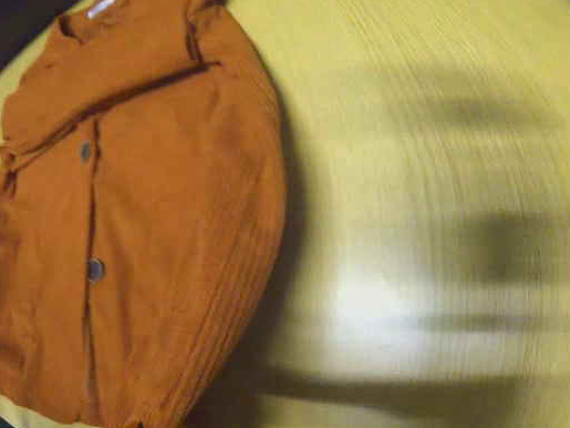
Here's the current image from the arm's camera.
Which is closest to the camera between the spot at pixel x=70, y=292 and the spot at pixel x=353, y=389?
spot at pixel x=353, y=389
For the spot at pixel x=74, y=79 and the spot at pixel x=229, y=426, whose distance to the camera is larger?
spot at pixel x=74, y=79
I want to know how far the spot at pixel x=354, y=288 is from the camera. Give it in millimeters. Number only.
196
What depth does the camera see the spot at pixel x=80, y=317 at, in millimeters? Number only.
250
